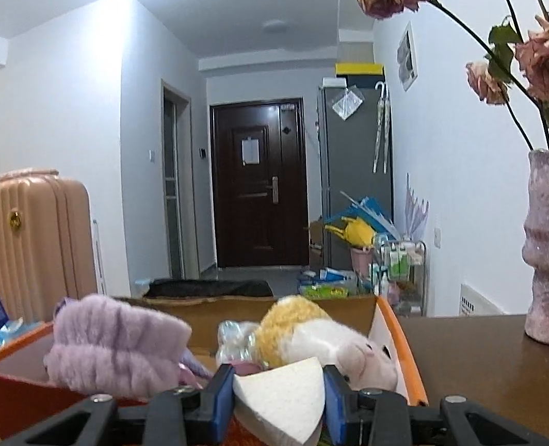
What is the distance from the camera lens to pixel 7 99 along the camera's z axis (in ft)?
9.00

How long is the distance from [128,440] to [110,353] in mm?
125

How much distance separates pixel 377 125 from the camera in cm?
287.0

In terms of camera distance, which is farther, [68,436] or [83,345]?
[83,345]

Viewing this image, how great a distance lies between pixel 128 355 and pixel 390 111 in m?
2.94

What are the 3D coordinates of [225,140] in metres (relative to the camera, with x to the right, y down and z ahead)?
(-0.611, -1.057, 4.780)

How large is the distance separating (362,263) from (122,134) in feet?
6.48

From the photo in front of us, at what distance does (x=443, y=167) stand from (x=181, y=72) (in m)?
3.23

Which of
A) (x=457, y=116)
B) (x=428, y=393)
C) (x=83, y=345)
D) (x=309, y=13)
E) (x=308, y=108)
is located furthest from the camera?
(x=308, y=108)

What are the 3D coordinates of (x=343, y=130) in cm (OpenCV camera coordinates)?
(53.2, -72.6, 291.2)

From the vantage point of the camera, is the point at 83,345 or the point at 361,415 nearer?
the point at 361,415

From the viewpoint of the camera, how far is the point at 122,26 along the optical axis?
257.5 cm

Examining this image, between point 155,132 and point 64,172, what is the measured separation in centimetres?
91.8

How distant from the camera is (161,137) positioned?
344.2 centimetres

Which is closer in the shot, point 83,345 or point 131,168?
point 83,345

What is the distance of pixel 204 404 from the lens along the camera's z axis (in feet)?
0.30

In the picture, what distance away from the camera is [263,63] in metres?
4.42

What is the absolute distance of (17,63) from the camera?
272.1cm

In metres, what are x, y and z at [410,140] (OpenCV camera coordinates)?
(0.814, -0.519, 2.204)

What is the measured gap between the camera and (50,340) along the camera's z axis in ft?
1.04

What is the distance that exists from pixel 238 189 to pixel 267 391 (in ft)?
15.54

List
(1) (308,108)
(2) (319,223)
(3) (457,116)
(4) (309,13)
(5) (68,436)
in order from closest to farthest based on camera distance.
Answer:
1. (5) (68,436)
2. (3) (457,116)
3. (4) (309,13)
4. (2) (319,223)
5. (1) (308,108)

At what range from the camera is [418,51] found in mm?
1787
